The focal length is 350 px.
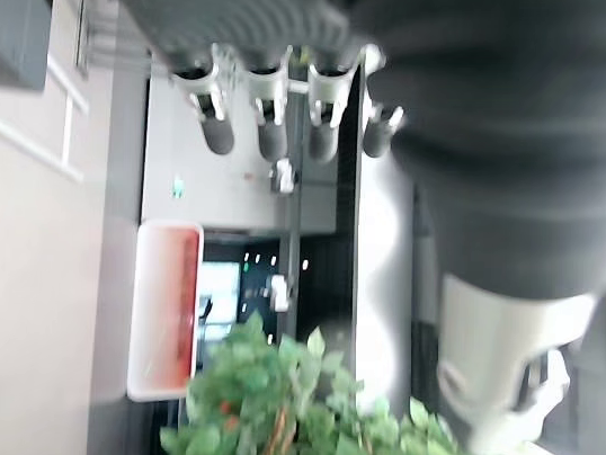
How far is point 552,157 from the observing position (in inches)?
2.47

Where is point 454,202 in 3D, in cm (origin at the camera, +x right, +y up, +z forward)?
(3.3, 0.5, 7.6)

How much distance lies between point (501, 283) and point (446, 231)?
0.02 m

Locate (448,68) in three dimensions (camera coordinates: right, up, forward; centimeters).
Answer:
(2.5, 2.7, 6.4)

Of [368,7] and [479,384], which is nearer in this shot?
[368,7]

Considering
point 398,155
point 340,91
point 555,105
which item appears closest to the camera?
point 555,105

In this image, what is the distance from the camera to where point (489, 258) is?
0.256 ft

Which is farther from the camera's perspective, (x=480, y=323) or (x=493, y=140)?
(x=480, y=323)

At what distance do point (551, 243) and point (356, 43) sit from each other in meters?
0.06

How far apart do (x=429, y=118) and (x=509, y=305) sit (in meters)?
0.05

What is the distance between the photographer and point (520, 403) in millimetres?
92

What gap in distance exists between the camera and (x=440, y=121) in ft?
0.23

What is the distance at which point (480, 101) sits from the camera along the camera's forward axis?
63 millimetres

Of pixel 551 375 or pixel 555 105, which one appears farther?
pixel 551 375

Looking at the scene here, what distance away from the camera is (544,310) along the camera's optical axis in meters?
0.08

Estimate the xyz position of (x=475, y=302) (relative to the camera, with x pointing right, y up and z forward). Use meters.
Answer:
(0.043, -0.019, 0.086)

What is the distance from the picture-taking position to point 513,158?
65mm

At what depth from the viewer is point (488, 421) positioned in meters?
0.11

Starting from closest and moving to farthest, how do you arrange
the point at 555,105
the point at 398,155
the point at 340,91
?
the point at 555,105
the point at 398,155
the point at 340,91

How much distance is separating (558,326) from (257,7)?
97 mm

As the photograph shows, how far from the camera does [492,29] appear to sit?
0.189ft
